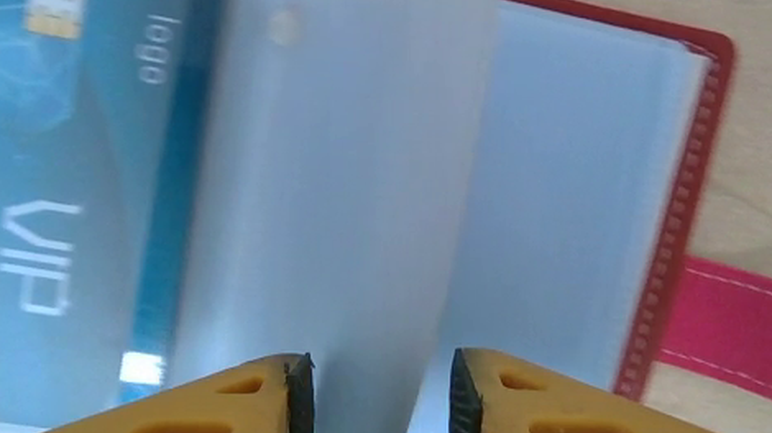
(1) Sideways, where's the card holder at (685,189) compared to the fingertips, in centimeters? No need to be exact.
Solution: Right 6 centimeters.
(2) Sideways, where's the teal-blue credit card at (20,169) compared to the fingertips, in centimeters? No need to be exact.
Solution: Left 6 centimeters.
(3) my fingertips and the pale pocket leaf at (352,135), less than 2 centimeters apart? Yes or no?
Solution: No.
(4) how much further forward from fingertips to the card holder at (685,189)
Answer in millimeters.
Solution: 37 millimeters.
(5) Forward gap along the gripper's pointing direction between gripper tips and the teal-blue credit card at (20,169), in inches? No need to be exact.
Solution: 1 inch.
